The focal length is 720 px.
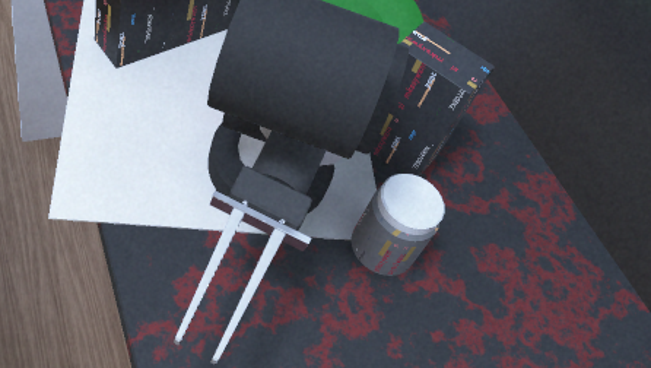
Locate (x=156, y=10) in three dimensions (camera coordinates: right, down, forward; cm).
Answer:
(-19.7, -20.3, 81.7)

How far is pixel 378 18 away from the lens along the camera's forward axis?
40.66 inches

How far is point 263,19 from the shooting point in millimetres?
501

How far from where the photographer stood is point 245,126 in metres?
0.697

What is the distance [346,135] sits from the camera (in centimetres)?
52.1

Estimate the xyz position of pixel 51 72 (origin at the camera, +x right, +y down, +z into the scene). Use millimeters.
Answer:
(-623, -253, 1569)

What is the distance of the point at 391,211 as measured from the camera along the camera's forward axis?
71.5 centimetres

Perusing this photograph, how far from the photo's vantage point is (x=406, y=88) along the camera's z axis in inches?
31.24

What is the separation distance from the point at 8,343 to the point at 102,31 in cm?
88.4

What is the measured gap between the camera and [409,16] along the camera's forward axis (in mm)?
1030

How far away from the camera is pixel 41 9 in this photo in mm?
1411

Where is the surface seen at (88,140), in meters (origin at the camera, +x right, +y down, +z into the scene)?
(-0.265, -0.047, 0.779)

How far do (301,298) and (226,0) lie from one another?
39.1 cm

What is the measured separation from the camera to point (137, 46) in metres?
0.844
